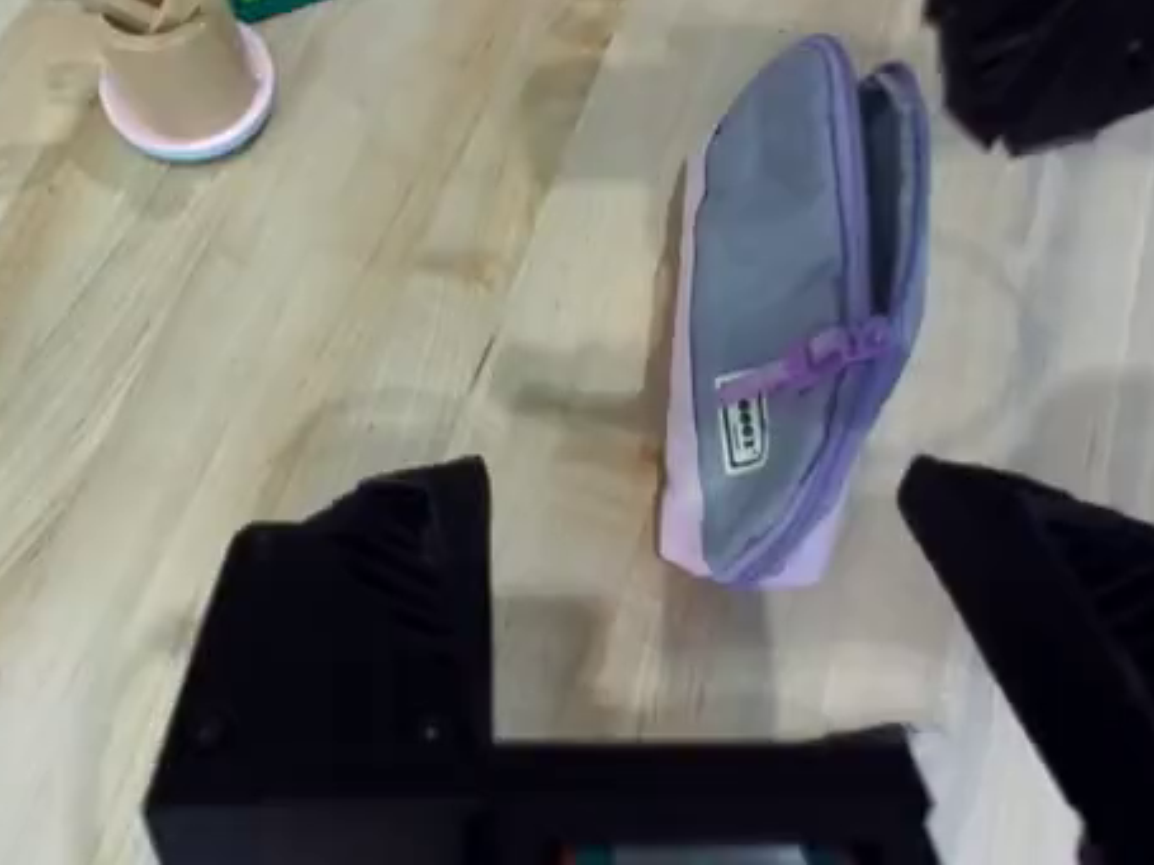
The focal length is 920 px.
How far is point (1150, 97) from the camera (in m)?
0.24
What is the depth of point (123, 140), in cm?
43.8
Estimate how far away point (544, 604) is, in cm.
38.4
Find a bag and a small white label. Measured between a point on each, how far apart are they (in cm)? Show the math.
Bag: pixel (807, 171), depth ≈ 36.1 cm
Small white label: pixel (744, 424), depth ≈ 34.5 cm
Offset across the image ≈ 10.3 cm
Depth offset = 36.1 - 34.5 = 1.6 cm
Straight-line distance = √(offset across the image² + depth offset²) = √(10.3² + 1.6²) = 10.4 cm
